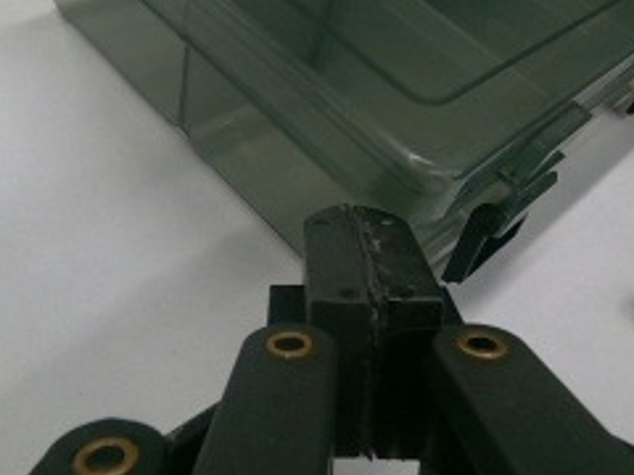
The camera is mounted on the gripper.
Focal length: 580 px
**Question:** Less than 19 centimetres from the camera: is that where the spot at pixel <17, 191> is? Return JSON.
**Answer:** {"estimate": true}

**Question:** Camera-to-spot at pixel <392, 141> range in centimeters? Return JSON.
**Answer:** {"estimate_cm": 10.2}

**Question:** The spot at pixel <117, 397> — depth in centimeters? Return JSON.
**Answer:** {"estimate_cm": 10.8}

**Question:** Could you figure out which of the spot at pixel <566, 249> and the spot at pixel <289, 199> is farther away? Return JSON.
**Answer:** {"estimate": "spot at pixel <566, 249>"}

